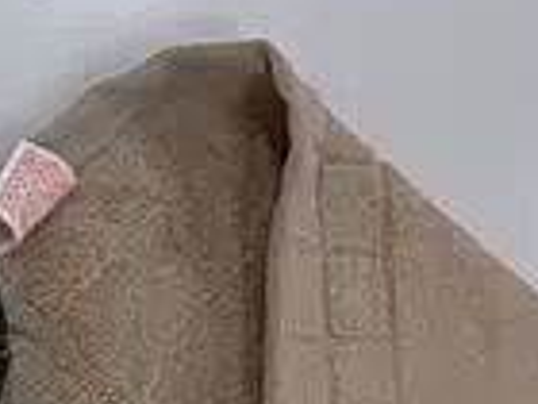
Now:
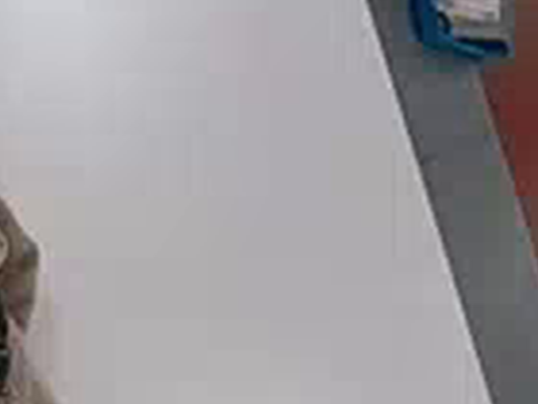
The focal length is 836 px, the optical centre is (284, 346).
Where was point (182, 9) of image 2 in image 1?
out of view
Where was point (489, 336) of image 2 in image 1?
out of view
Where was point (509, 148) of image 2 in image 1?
out of view
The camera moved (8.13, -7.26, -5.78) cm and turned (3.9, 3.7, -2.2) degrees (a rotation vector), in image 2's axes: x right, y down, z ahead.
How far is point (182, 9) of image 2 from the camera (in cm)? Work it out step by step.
Same point in image 1: out of view, so can't triangulate
Depth ≈ 43.1 cm
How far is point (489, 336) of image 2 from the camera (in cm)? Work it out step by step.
Same point in image 1: out of view, so can't triangulate
Depth ≈ 204.1 cm
